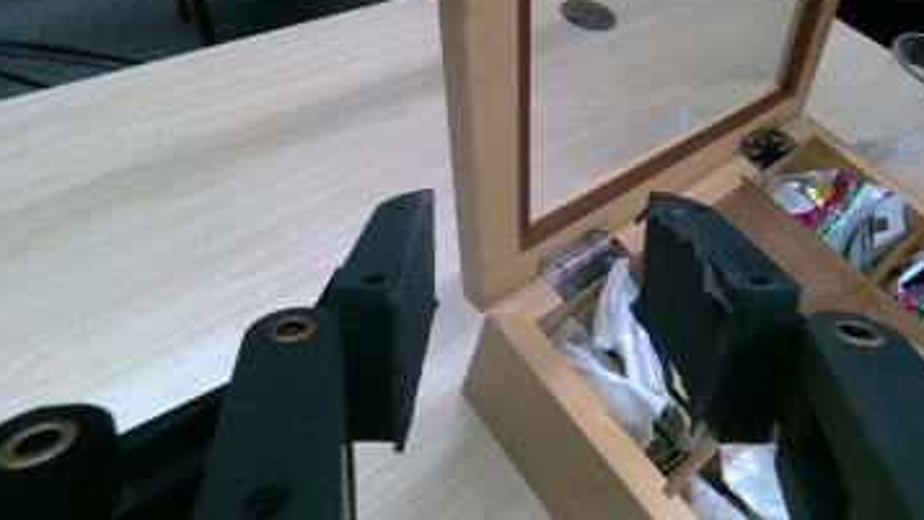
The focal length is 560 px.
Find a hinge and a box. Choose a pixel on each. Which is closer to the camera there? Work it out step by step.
Hinge: at (575, 267), depth ≈ 21.8 cm
Box: at (596, 479), depth ≈ 18.4 cm
Depths: 18.4 < 21.8
Closer to the camera: box
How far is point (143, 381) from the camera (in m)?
0.235
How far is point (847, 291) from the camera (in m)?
0.239
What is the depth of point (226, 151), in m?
0.321
